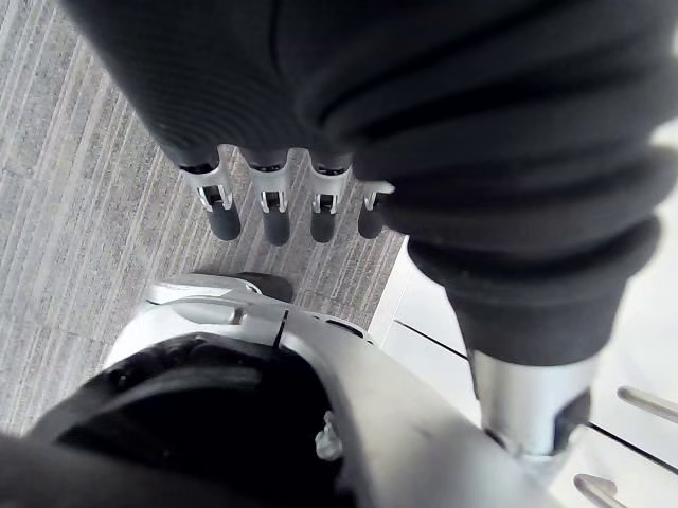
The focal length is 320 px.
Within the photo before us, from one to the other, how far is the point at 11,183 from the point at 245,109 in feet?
2.09

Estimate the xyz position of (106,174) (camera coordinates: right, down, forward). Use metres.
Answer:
(-0.382, -0.141, 0.509)

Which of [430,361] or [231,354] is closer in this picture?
[231,354]

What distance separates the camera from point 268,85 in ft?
0.22

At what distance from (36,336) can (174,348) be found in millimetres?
623

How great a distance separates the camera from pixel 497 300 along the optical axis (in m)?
0.06

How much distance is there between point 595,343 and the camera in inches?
2.76

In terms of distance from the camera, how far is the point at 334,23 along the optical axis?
0.172 ft

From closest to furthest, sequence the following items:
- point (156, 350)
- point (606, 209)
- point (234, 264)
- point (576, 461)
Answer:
point (606, 209) → point (156, 350) → point (576, 461) → point (234, 264)

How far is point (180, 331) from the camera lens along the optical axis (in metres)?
0.12

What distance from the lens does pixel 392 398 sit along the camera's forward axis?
84 mm

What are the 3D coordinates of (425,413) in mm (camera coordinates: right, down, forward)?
(20, 39, 83)

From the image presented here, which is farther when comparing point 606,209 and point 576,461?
point 576,461

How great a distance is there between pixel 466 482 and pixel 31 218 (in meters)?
0.67

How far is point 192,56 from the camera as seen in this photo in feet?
0.20

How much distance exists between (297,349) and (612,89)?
0.300 ft

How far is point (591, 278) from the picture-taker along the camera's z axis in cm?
6.0

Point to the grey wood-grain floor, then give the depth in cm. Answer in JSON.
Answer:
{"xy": [63, 222], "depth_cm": 50.1}
